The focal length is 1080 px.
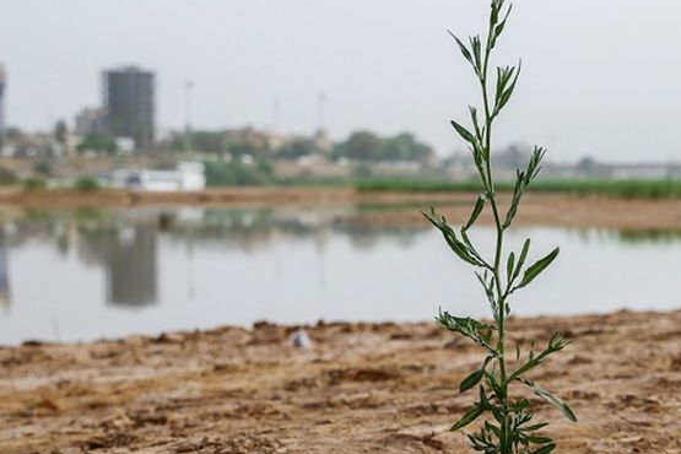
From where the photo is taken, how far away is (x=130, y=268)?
15.2 metres

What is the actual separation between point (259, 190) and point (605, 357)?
3869 centimetres

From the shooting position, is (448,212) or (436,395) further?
(448,212)

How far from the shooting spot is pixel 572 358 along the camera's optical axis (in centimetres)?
618

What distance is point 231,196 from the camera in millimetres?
42532

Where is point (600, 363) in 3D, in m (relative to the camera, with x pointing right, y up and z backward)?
(1.44, -0.76, -5.88)

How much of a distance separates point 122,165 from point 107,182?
25.8m

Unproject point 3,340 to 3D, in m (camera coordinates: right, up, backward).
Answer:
(-2.76, -0.96, -9.37)

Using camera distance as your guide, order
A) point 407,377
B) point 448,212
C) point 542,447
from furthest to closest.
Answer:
1. point 448,212
2. point 407,377
3. point 542,447

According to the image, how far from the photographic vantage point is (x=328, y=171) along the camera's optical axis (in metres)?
78.5

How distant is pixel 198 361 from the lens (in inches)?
292

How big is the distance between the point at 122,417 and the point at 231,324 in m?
4.59

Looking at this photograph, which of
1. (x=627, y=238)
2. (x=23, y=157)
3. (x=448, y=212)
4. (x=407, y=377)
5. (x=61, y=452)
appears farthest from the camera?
(x=23, y=157)

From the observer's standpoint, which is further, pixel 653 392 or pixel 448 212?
pixel 448 212

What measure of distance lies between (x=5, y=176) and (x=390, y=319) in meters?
39.2

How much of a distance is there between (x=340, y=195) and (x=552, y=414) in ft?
123

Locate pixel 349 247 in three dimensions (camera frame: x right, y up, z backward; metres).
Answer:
(0.16, -0.35, -18.68)

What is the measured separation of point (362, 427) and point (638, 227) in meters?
21.2

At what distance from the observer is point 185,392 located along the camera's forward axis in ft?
19.7

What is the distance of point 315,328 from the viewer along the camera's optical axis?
889 cm

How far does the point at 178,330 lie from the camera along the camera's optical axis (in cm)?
941

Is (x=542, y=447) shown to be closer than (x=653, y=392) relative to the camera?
Yes

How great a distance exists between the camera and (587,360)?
6.07 m
